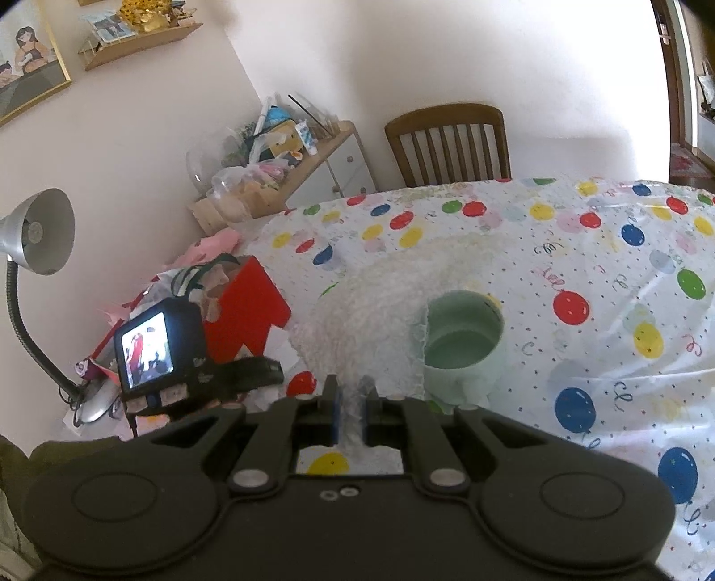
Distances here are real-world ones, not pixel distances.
[request] What's the as-the-crow-flies distance from the spot at (570,130) to the spot at (364,522)? Roughly is fine. Write numbers in words.
[reply] one hundred thirty-two centimetres
[request] Who's farther from the camera here, the spot at (174,409) or the spot at (364,522)?
[reply] the spot at (174,409)
[request] Next: the spot at (116,232) or the spot at (473,89), which is closer to the camera?
[reply] the spot at (116,232)
[request] Which of the spot at (102,215) and the spot at (151,275) is at the greater distance from the camera?
[reply] the spot at (151,275)
[request] Give the 3D distance separating the spot at (174,409) and the spot at (473,89). Roughly is fine. Write numbers in words.
[reply] one hundred twenty-three centimetres
